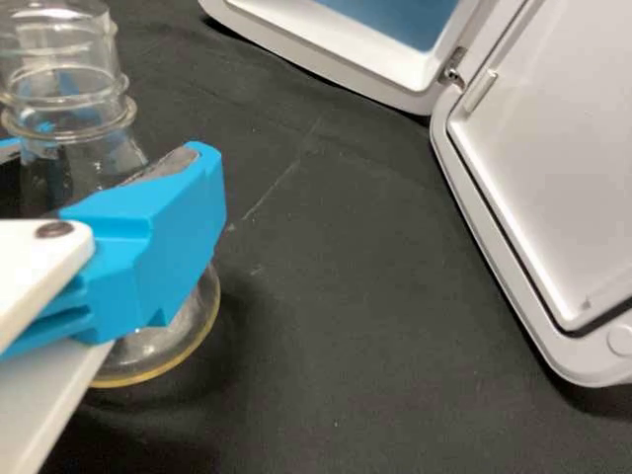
Work out how far point <471, 102> is from the camera's viewpoint. Round it.

35 cm

is point <123, 452> closer than 40 cm to the camera

Yes

Which is more close to camera, point <351, 102> or point <278, 375>?

Point <278, 375>

How far does the camera sit from point <321, 349>? Round it.

24 cm

Range to point <572, 395>? Round it.

28 cm

What's the camera depth reading for point <590, 207>? Round it.

25 cm

what's the real distance point <572, 395> to point <278, 375>
Round it.

19 cm

